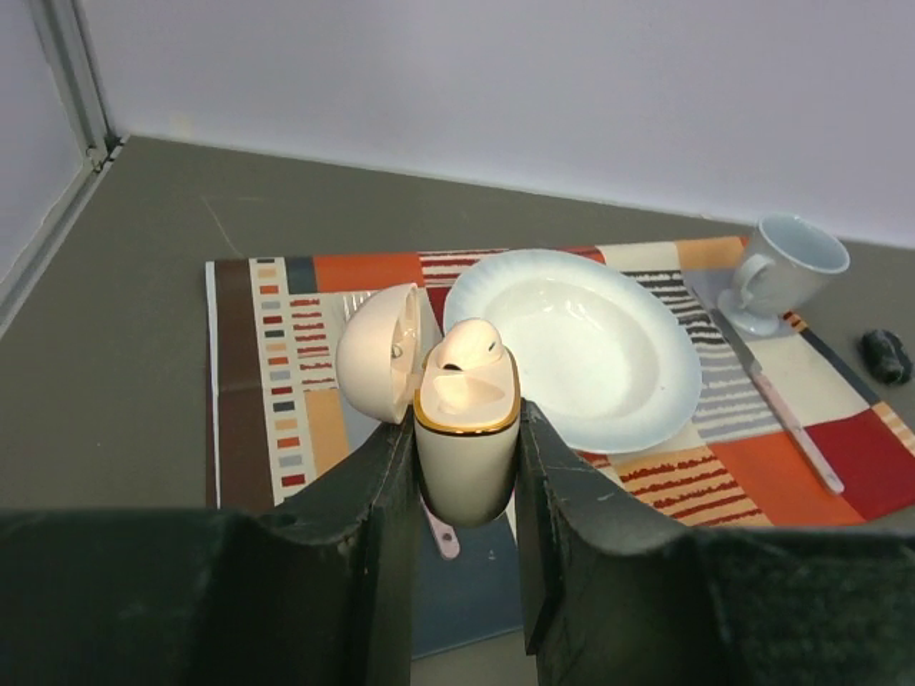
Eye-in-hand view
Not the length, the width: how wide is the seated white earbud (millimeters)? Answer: 16 millimetres.
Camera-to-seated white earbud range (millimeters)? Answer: 136 millimetres.
